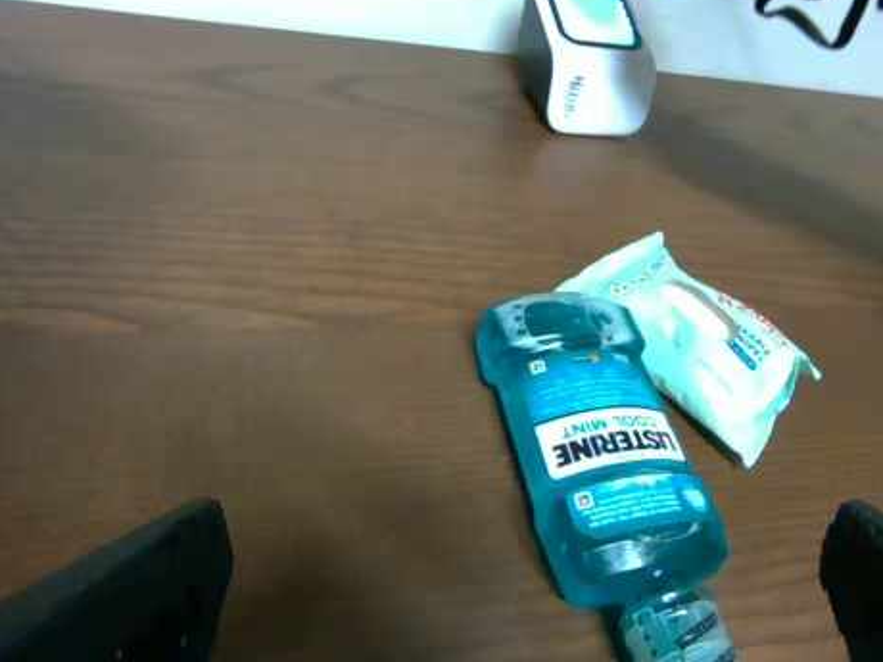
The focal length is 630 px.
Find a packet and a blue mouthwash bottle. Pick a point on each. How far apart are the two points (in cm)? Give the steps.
Packet: at (724, 363), depth ≈ 28.6 cm
Blue mouthwash bottle: at (626, 520), depth ≈ 21.2 cm
Difference across the image ≈ 7.5 cm
Depth difference = 28.6 − 21.2 = 7.4 cm
Total distance = √(difference across the image² + depth difference²) = √(7.5² + 7.4²) = 10.5 cm
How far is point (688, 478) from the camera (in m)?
0.23
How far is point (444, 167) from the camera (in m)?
0.42
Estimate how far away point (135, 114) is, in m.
0.39
